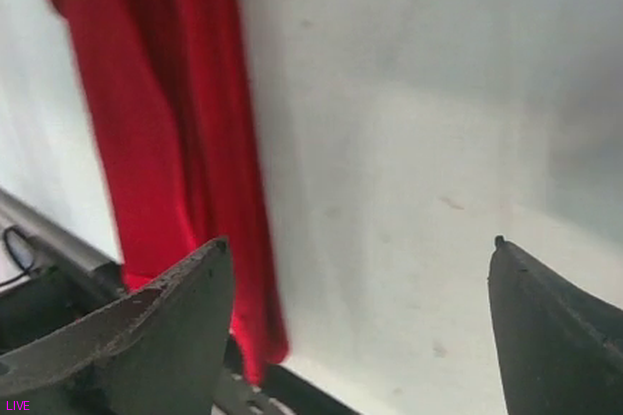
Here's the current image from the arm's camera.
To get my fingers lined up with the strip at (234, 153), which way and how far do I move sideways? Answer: 5.2 cm to the left.
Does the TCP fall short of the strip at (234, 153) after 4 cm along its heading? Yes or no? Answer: Yes.
